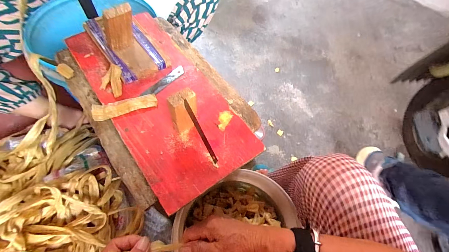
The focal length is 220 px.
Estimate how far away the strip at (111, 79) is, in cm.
35.7
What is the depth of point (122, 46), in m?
0.329
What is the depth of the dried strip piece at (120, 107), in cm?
34.5
